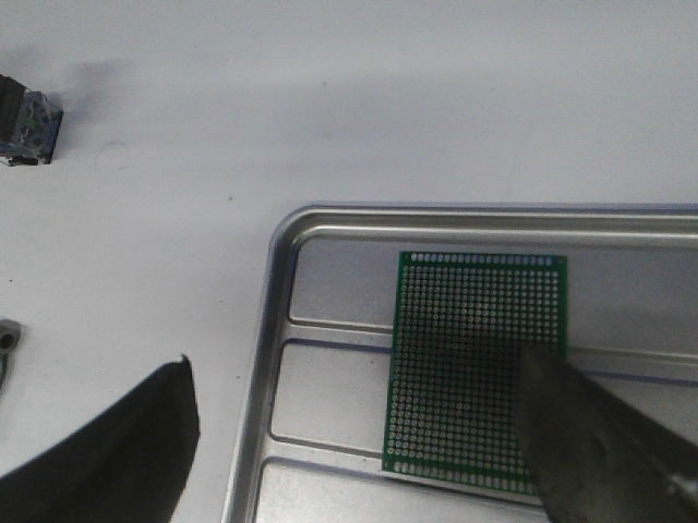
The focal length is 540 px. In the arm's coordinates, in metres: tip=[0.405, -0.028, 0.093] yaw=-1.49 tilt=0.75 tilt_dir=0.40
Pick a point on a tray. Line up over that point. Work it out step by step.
Tray: at (307, 462)
Where the gripper would land: (425, 414)
Gap right in the image ≈ -0.045 m
Gap up in the image ≈ -0.016 m
Image right, in the arm's axes = (cos(yaw), sin(yaw)) = (cos(-1.49), sin(-1.49)) = (0.081, -0.997)
Image up, in the arm's axes = (-sin(yaw), cos(yaw)) = (0.997, 0.081)
Move = gap right * image right + gap up * image up = -0.045 * (0.081, -0.997) + (-0.016) * (0.997, 0.081) = (-0.020, 0.044) m
Target = tip + move = (0.405, -0.028) + (-0.020, 0.044) = (0.385, 0.016) m
Distance to move = sqrt((-0.020)^2 + 0.044^2) = 0.048 m
Lined up before moving (within 0.02 m)? 0.048 >= 0.02, so no
